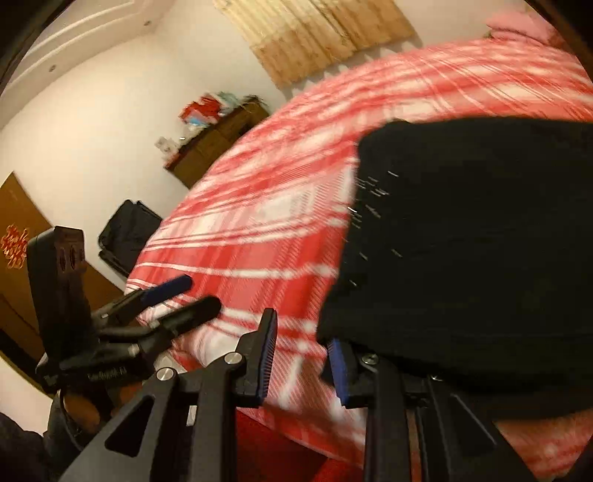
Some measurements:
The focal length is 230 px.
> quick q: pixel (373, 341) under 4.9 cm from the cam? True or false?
false
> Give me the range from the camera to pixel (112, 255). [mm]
1279 mm
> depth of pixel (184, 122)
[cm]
188.7 cm
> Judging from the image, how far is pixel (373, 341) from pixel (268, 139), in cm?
52.7 cm
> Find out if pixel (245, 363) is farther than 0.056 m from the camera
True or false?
true
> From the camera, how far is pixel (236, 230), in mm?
252 mm
